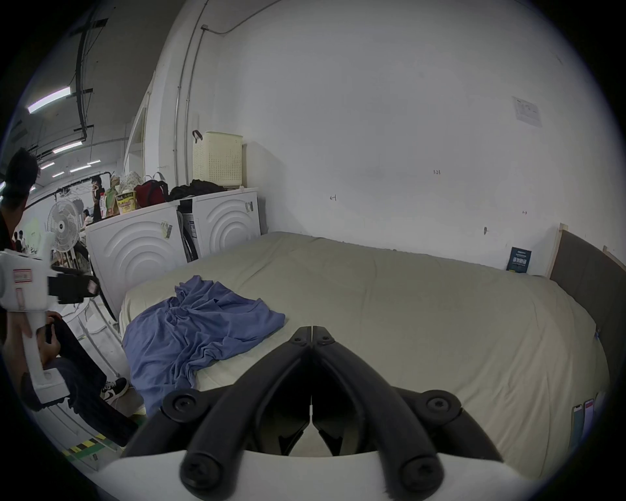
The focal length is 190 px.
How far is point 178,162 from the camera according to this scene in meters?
1.394

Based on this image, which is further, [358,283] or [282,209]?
[282,209]

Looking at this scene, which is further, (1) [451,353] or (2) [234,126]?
(2) [234,126]

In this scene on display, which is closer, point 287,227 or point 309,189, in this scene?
point 309,189

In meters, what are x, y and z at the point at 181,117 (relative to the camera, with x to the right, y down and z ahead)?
(-1.355, -1.362, 1.244)

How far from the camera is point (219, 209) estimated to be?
1.082 meters

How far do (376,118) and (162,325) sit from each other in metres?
1.387

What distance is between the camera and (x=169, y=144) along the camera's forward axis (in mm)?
1250

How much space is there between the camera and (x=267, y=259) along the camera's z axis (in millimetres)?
874

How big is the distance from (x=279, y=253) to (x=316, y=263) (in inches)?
8.81

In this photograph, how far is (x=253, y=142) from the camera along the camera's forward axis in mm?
1378

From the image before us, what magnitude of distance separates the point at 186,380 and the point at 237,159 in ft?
5.109

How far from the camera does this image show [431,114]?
0.703 m

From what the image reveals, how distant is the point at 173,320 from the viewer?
0.441m

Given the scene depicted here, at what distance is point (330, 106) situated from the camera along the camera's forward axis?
3.204ft

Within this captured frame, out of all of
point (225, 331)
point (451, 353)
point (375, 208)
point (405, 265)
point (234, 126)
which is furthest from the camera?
point (234, 126)

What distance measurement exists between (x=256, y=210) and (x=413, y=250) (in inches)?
45.49

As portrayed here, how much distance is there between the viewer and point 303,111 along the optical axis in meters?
1.076

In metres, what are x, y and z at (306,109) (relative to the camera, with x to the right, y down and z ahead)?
(-0.044, -0.991, 1.059)

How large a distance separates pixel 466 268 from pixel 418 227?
364 millimetres

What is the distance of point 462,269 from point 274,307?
86.6 cm

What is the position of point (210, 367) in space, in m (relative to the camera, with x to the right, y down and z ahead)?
(-0.229, 0.261, 0.317)

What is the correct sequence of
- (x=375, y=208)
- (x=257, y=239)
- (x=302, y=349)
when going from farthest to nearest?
1. (x=257, y=239)
2. (x=375, y=208)
3. (x=302, y=349)
